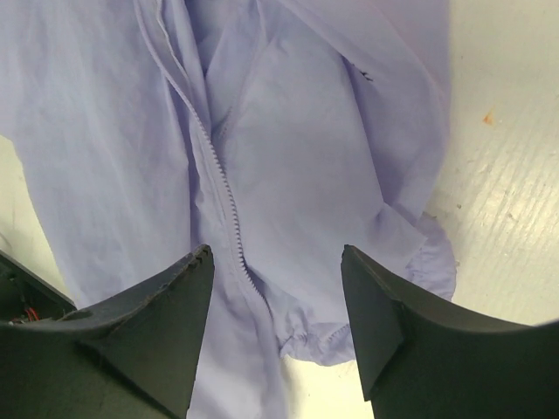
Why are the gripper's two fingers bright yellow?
They aren't yellow; the gripper's two fingers are black.
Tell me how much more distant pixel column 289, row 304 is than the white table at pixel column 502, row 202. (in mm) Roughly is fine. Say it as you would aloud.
fifty-five millimetres
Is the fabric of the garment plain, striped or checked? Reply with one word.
Plain
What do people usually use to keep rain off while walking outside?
An umbrella
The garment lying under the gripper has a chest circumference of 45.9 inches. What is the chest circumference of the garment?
The garment's chest circumference is 45.9 inches.
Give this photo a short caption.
Zippered garment beneath a gripper
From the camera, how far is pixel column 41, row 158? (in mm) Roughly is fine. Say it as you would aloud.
three hundred thirty millimetres
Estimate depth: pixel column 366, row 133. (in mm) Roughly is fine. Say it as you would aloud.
two hundred nineteen millimetres
